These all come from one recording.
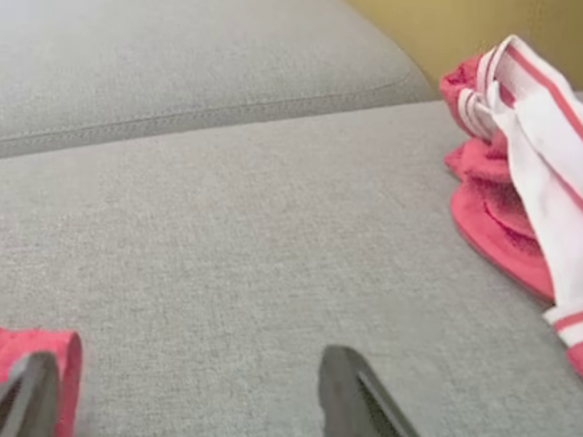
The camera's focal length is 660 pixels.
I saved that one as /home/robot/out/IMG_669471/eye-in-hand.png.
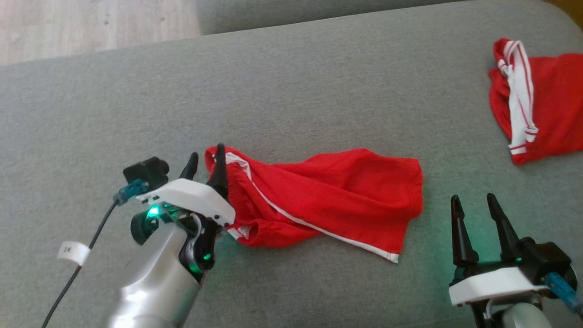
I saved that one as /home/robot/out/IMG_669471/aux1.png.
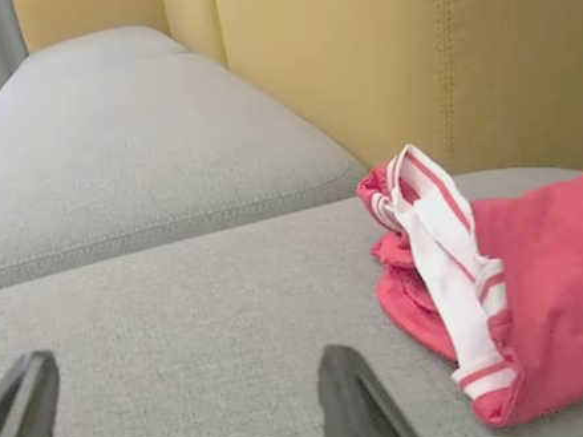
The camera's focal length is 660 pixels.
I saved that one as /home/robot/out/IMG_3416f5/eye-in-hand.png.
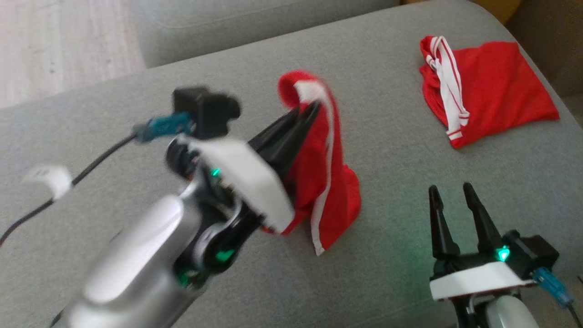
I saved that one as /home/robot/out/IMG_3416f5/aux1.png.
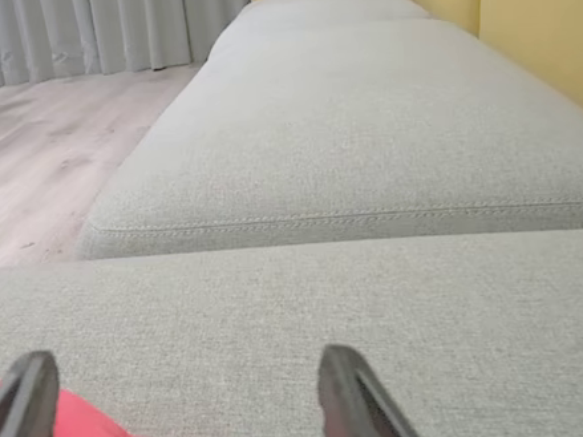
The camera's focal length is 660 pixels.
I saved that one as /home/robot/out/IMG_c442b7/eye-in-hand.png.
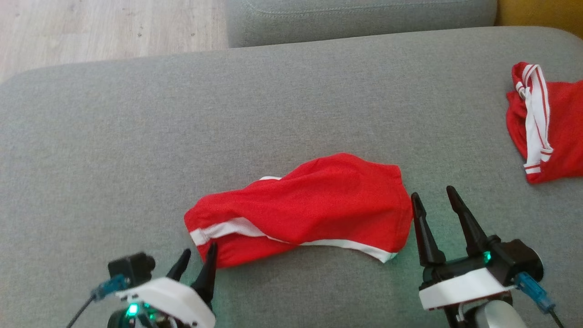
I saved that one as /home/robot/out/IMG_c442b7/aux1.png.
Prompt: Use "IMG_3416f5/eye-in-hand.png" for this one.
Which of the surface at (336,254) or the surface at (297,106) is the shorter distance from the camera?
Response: Looking at the surface at (336,254) and the surface at (297,106), the camera sits closer to the surface at (336,254).

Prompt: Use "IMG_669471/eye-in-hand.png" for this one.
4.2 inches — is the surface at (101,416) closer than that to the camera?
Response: No.

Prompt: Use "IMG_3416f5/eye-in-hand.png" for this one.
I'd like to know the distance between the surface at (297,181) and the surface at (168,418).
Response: The distance from the surface at (297,181) to the surface at (168,418) is 17.2 inches.

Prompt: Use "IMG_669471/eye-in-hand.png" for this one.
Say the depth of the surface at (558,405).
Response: In camera coordinates, the surface at (558,405) has a depth of 8.1 inches.

